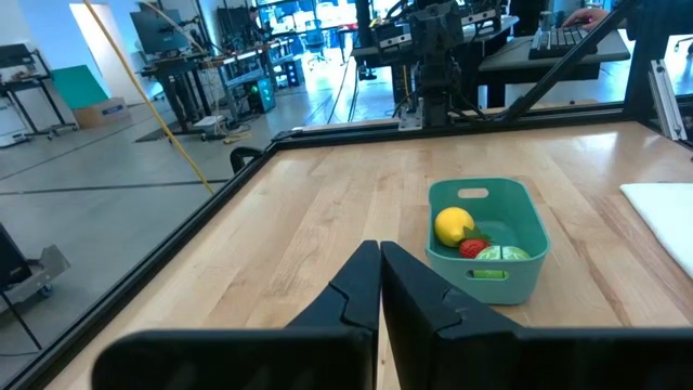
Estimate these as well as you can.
Which half of the photo, left or right, would you crop off to keep the red strawberry at (472,245)?
left
Suppose the lemon at (453,220) gets bumped rightward in the photo. Does that move it toward the centre?
no
Which side edge of the frame is the lemon at (453,220) closest to: right or left?
right
Facing the lens head-on, would the red strawberry at (472,245) be off to your right or left?
left
